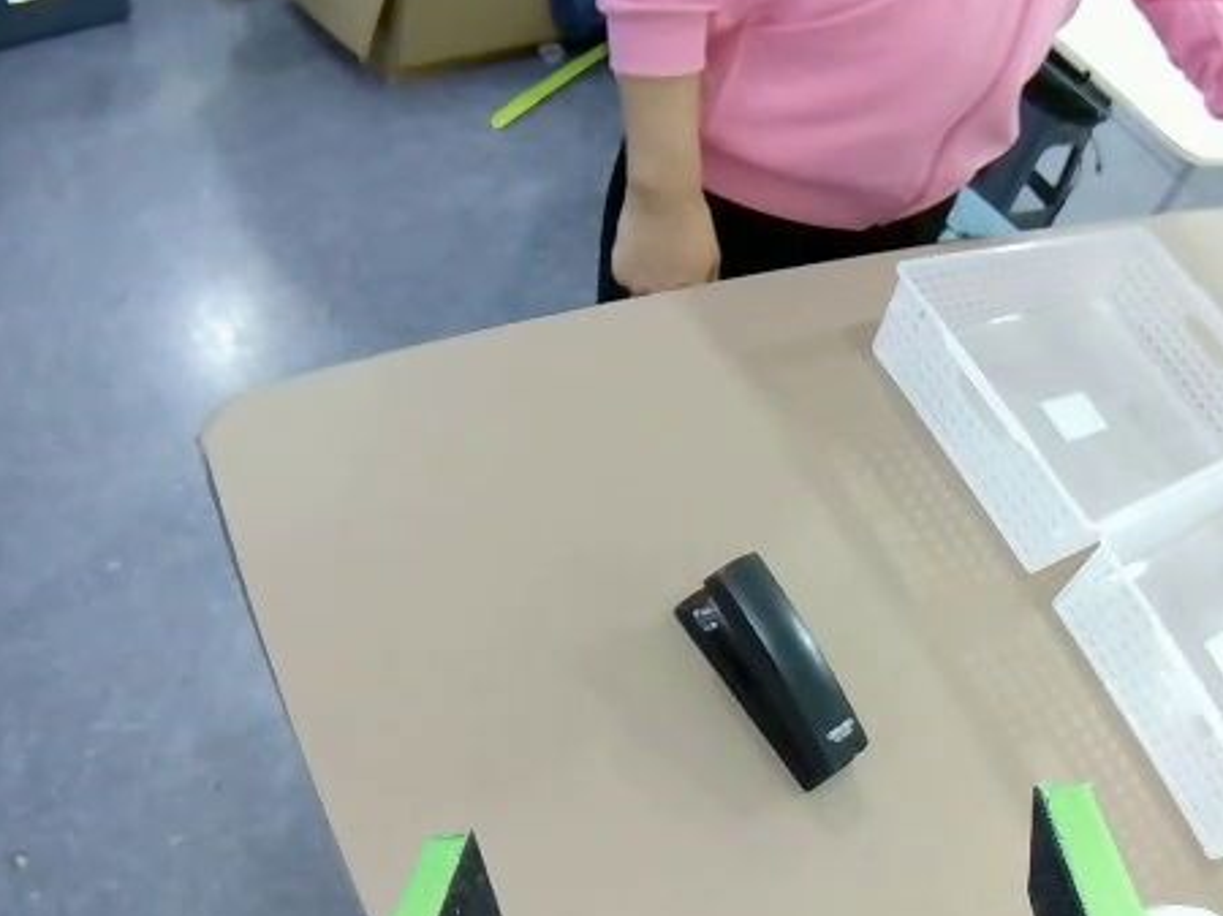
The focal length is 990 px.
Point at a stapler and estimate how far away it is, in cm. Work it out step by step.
Position in the image: (773, 672)
Endpoints: (709, 575), (846, 761)
Span in the image = √((846 − 709)² + (761 − 575)²) = 231 px
True span ≈ 11.2 cm
Distance from the camera = focal length × true span / span in the image = 990 × 11.2 / 231 = 48.0 cm
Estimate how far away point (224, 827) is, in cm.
120.2
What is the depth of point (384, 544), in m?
0.50
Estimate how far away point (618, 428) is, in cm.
57.4
